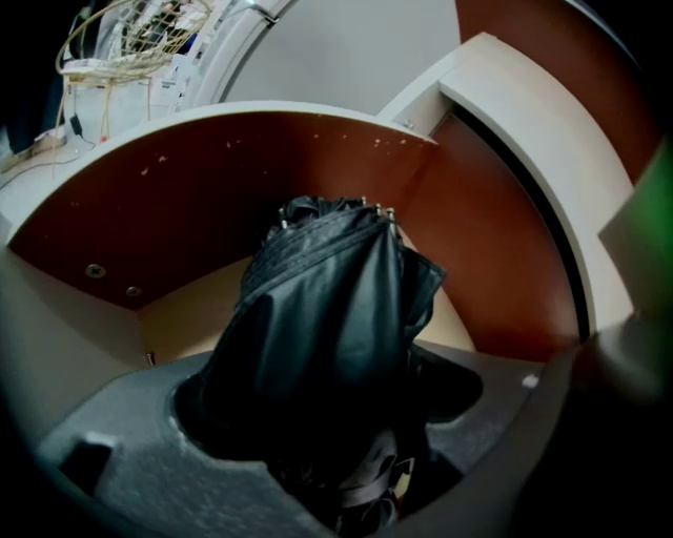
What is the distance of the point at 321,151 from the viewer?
0.281 ft

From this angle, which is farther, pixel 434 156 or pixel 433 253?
pixel 433 253

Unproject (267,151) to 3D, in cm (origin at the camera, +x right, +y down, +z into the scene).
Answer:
(-3.6, -5.9, 6.8)

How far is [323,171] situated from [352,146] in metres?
0.03

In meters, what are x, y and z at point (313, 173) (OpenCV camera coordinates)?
(-0.015, -0.062, 0.099)

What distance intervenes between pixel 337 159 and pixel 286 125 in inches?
1.73

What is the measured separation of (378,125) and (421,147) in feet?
0.23

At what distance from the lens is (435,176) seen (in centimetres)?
13.2

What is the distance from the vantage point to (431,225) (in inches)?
6.21

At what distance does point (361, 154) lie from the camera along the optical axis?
0.10 metres

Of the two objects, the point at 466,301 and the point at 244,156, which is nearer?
the point at 244,156

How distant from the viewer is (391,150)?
0.11 meters

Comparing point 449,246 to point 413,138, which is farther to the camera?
point 449,246

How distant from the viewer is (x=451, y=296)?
0.547 ft

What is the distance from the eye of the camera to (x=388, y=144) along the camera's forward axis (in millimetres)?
105

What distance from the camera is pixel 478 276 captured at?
13.5 cm

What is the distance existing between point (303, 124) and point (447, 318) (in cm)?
22.2

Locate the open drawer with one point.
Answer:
(190, 199)
